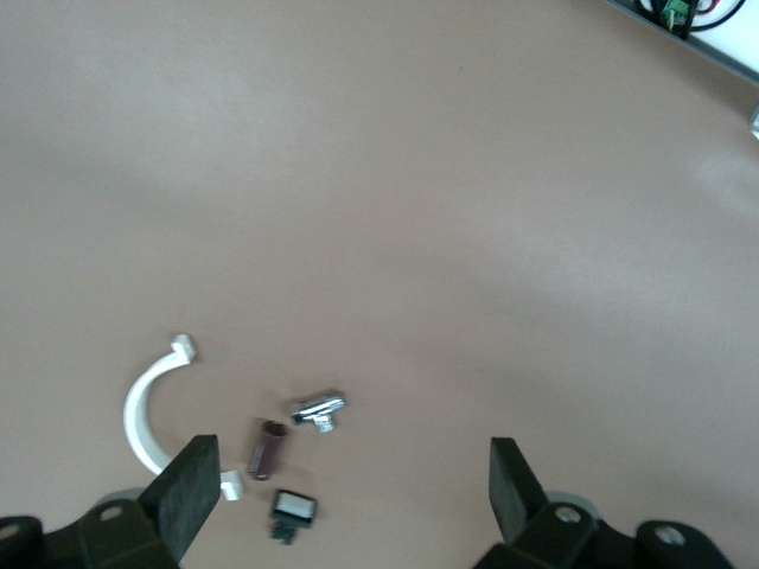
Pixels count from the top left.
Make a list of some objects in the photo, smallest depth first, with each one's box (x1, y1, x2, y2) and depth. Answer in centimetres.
silver metal fitting: [291, 390, 346, 433], 51.1 cm
dark brown cylinder: [248, 421, 287, 480], 51.1 cm
white curved handle: [123, 334, 243, 500], 51.2 cm

